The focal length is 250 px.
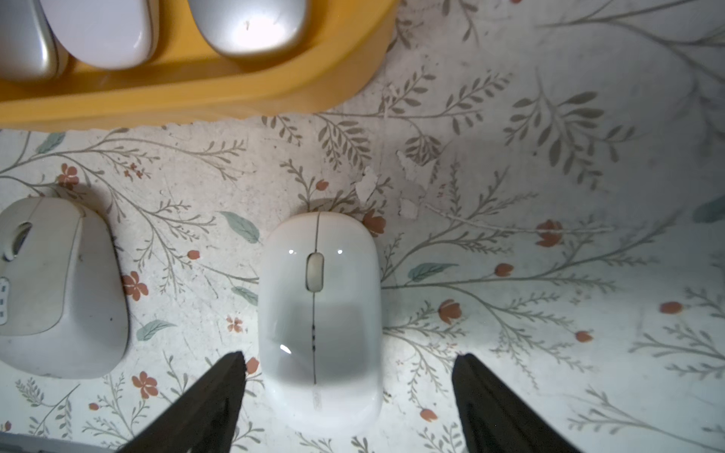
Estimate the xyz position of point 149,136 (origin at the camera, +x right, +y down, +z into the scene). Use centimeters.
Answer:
(-11.6, -4.6, 14.6)

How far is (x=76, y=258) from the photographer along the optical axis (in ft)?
0.45

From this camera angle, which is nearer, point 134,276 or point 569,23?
point 569,23

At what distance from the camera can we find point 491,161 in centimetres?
12.0

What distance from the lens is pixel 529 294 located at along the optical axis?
0.12 metres

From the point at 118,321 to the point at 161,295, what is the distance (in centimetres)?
2.9

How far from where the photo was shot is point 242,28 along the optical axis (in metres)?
0.11

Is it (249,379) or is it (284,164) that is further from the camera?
(249,379)

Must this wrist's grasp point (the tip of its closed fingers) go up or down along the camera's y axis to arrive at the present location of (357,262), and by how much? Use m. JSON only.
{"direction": "up", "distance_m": 0.033}

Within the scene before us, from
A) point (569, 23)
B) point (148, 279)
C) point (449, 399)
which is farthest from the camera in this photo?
point (148, 279)

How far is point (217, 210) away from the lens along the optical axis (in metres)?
0.14

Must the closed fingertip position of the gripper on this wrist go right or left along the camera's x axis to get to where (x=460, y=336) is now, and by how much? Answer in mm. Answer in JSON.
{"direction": "right", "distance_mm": 57}

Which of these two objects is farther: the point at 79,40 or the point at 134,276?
the point at 134,276

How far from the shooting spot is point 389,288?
0.14m

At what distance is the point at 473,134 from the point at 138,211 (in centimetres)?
19.2

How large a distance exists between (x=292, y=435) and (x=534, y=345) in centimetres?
14.8

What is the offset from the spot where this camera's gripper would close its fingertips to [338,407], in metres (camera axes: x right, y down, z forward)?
(-0.006, 0.028, 0.020)

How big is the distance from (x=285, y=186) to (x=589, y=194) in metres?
0.15

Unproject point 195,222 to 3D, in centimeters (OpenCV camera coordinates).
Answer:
(-9.1, 0.0, 14.9)

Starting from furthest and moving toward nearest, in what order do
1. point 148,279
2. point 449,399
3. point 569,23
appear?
point 148,279
point 449,399
point 569,23

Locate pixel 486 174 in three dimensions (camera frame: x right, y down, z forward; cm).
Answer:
(6.5, -2.1, 12.1)

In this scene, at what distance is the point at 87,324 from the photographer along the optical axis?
5.52 inches

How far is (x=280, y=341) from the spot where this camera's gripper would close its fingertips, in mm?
38

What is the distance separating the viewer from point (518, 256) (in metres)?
0.12

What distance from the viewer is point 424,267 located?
131mm

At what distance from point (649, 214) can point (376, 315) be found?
0.13 metres
